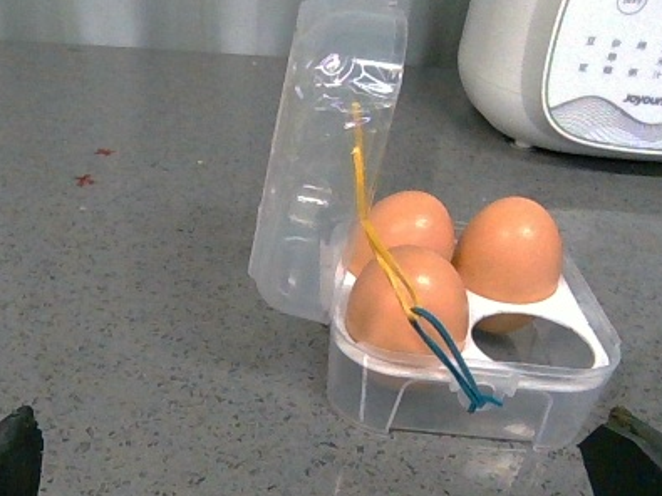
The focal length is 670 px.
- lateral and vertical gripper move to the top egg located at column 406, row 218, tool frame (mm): 49 to the right / 33 down
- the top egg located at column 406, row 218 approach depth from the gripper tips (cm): 16
